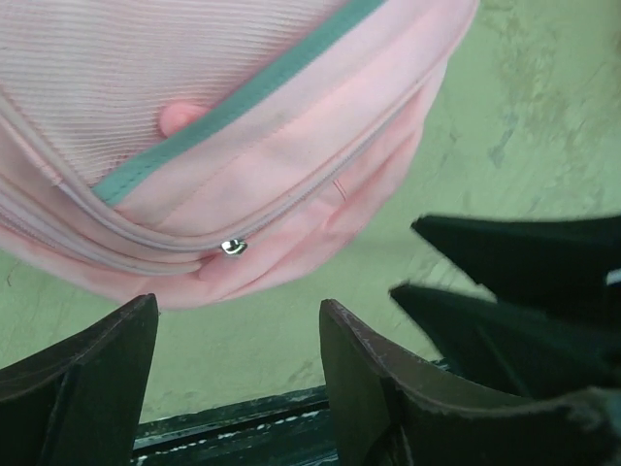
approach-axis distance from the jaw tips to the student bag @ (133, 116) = 4.9 cm.
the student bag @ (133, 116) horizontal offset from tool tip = Left by 3.7 cm.
